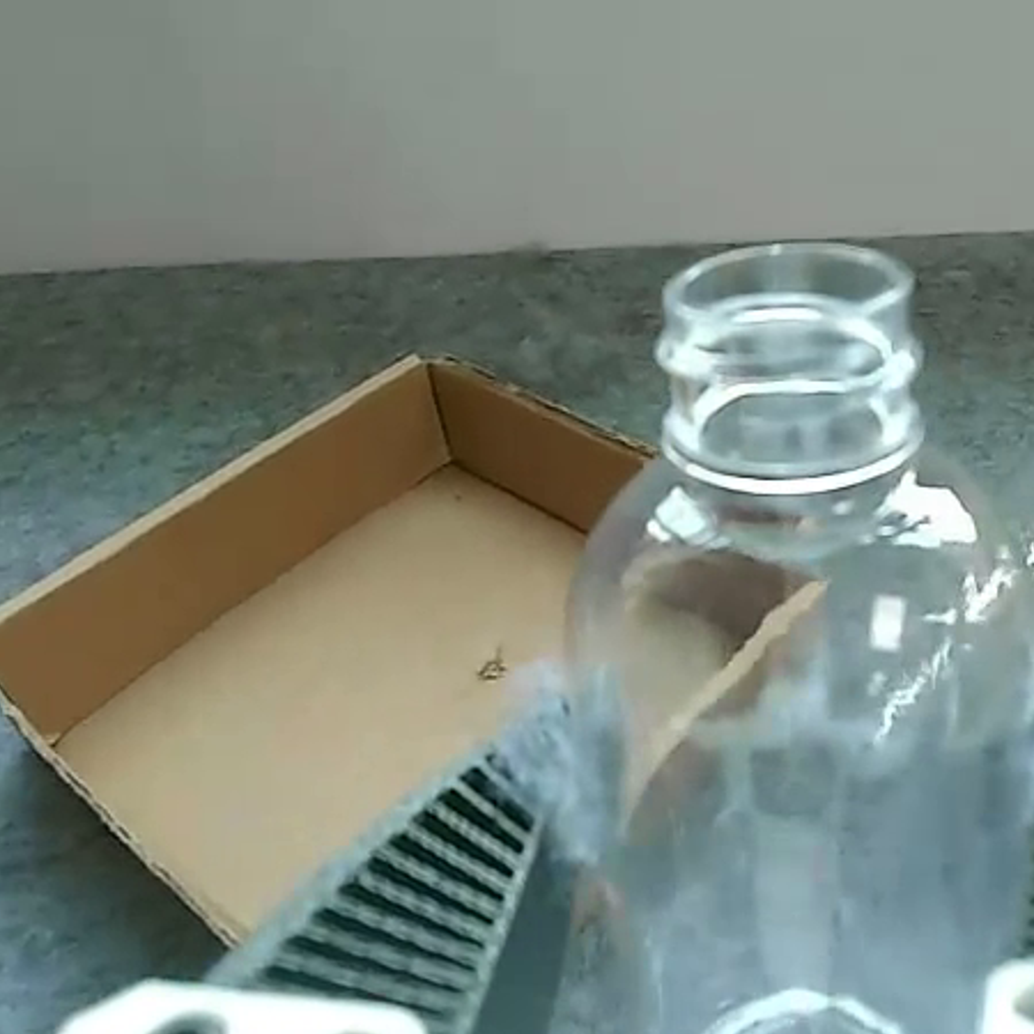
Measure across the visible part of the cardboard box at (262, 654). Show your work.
True size ~ 16.0 cm
Opposite edges: (86, 798), (560, 412)
Size in pixels = sqrt((560 - 86)**2 + (798 - 412)**2) = 611 px
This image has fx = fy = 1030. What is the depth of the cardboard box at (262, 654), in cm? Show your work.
Distance = focal length * true size / size in pixels = 1030 * 16.0 / 611 = 27.0 cm
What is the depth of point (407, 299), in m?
0.434
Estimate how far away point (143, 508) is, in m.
0.343
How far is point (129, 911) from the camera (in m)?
0.239
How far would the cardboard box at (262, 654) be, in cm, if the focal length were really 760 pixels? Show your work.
Distance = focal length * true size / size in pixels = 760 * 16.0 / 611 = 19.9 cm
